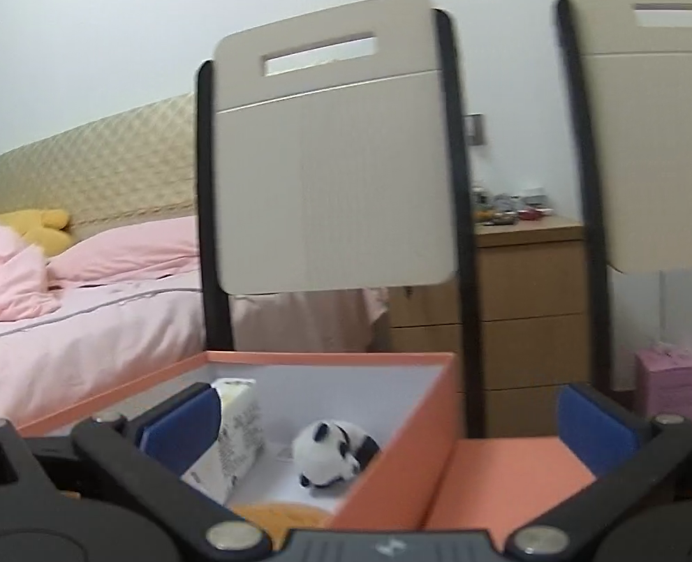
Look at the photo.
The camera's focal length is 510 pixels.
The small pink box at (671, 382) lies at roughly 38.6in from the camera.
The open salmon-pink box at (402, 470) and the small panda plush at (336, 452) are 6.0in apart.
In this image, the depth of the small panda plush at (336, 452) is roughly 18.0in.
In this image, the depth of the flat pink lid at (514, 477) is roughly 15.5in.
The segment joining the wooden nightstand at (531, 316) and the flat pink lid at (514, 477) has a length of 23.9in.
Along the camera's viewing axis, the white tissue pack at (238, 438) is 19.4in out.
